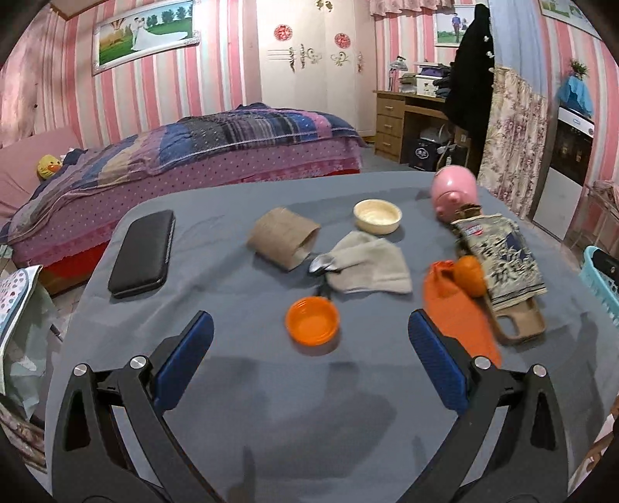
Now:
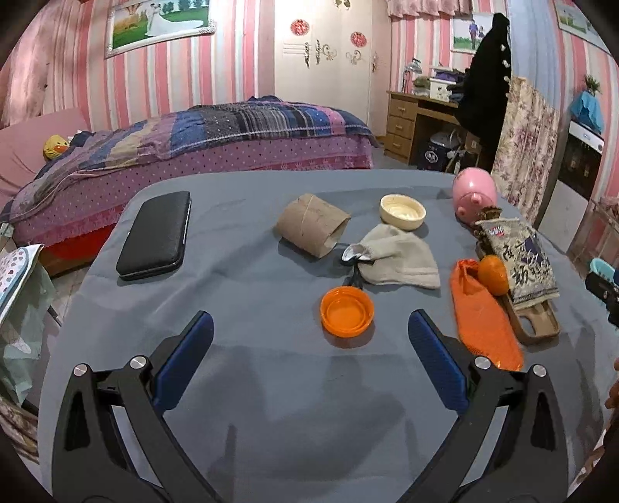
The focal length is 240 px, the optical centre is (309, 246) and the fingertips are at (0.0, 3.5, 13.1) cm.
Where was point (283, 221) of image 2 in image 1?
[255, 236]
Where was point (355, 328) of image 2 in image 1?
[321, 337]
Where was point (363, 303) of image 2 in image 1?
[329, 312]
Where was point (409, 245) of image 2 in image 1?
[380, 252]
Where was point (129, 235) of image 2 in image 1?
[119, 256]
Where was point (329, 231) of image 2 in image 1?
[297, 243]
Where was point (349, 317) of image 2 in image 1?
[315, 326]
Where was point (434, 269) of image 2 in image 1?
[405, 273]
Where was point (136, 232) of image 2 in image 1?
[125, 252]
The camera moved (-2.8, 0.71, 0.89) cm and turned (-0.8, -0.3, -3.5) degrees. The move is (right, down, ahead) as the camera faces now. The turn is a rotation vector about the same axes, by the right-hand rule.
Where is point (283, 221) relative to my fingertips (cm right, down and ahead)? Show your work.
Match in image 1: (255, 236)
Lens distortion: small
Without the rotation = (255, 236) rotated by (0.8, 0.3, 3.5) degrees = (257, 229)
Shift in x = 257 - 283 = -26 px
Pixels from centre = 257 - 309 = -52 px
Depth = (focal length × move right - pixels from centre × move ahead) / shift = (240 × (-2.8) - (-52) × 0.89) / (-26) = (-672 - (-46.28)) / (-26) = -625.72 / (-26) = 24.1 cm
Right of the camera = (x - centre x) × depth / focal length = (283 - 309) × 24.1 / 240 = -2.6 cm
Down from the camera = (y - centre y) × depth / focal length = (221 - 246) × 24.1 / 240 = -2.5 cm
Offset = (right, down, depth) - fingertips = (-2.6, -2.5, 24.1) - (0.0, 3.5, 13.1) = (-2.6, -6.0, 11.0) cm
Between the fingers? no
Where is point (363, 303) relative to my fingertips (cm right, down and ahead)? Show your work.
Match in image 1: (329, 312)
Lens distortion: small
Without the rotation = (329, 312) rotated by (0.8, 0.3, 3.5) degrees = (326, 310)
Shift in x = 326 - 363 = -37 px
Pixels from centre = 326 - 309 = 17 px
Depth = (focal length × move right - pixels from centre × move ahead) / shift = (240 × (-2.8) - 17 × 0.89) / (-37) = (-672 - 15.13) / (-37) = -687.13 / (-37) = 18.6 cm
Right of the camera ≈ 4.4 cm
Down from the camera ≈ 4.6 cm
Offset = (right, down, depth) - fingertips = (4.4, 4.6, 18.6) - (0.0, 3.5, 13.1) = (4.4, 1.1, 5.5) cm
Between the fingers? no
